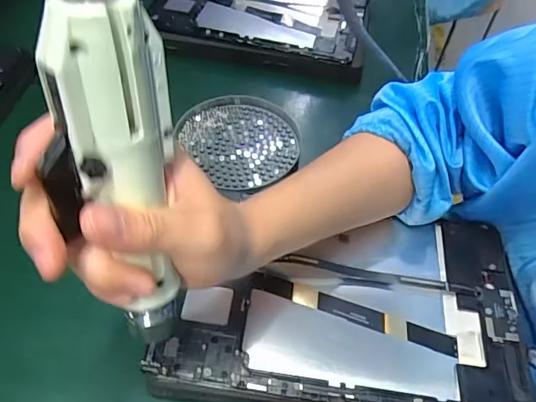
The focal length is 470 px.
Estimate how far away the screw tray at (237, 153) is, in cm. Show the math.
Edges: (175, 138), (299, 138)
Actual span ≈ 11.4 cm
Span in the image = 299 - 175 = 124 px
Distance from the camera = focal length · actual span / span in the image = 470 · 11.4 / 124 = 43.2 cm
